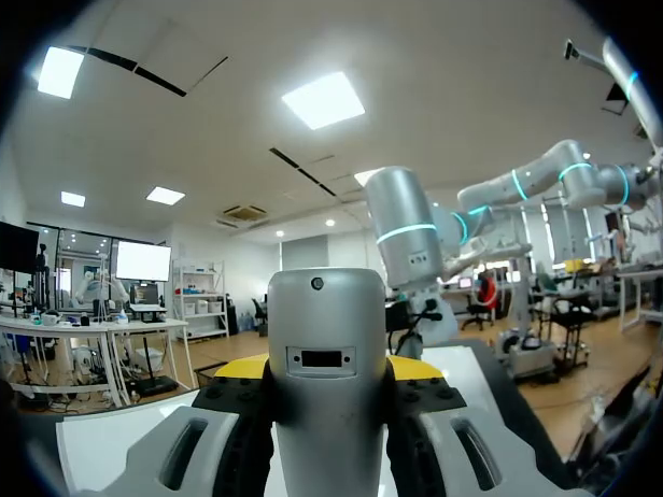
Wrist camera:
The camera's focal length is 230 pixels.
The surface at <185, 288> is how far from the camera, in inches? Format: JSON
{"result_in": 154.7}
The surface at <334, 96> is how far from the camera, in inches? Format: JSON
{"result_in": 65.6}
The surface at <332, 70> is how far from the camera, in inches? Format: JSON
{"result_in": 57.6}
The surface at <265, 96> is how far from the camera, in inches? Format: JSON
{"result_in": 66.0}
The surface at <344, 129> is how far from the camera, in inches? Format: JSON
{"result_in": 89.7}
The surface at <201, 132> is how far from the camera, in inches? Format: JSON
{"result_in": 76.8}
